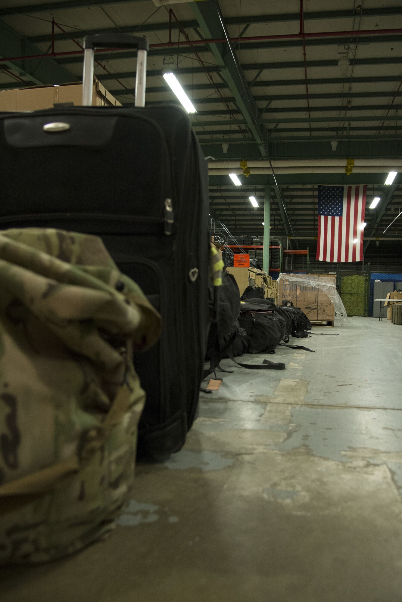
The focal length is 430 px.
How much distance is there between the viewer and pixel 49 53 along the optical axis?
6219mm

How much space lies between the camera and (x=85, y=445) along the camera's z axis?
61 centimetres

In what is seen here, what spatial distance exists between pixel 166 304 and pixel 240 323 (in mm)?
2423

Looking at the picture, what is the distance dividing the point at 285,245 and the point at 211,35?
12.9 m

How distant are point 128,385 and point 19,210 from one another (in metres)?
0.57

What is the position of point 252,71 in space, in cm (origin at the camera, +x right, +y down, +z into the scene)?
(86, -385, 713)

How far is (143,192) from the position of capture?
3.30 feet

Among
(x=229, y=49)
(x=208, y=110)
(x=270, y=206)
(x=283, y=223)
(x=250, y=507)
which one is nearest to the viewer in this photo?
(x=250, y=507)

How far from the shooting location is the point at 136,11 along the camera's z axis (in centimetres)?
561

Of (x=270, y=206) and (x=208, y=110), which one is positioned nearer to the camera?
(x=208, y=110)

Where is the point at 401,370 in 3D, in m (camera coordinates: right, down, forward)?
(1.30, 0.45, 2.75)

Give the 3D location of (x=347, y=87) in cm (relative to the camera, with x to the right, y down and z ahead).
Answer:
(257, -375, 747)

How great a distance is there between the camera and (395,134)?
903cm

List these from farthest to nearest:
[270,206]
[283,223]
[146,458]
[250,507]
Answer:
1. [283,223]
2. [270,206]
3. [146,458]
4. [250,507]

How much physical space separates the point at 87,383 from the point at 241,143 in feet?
33.2

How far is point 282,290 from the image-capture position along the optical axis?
7.81 meters

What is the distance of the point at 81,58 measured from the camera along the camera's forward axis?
269 inches

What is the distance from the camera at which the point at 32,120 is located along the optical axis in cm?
101

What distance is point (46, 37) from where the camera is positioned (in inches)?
249

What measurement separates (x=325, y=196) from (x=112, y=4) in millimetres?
5879

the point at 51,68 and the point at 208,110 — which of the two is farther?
the point at 208,110

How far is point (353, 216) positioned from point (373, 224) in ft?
29.7

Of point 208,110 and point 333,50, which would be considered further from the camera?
point 208,110
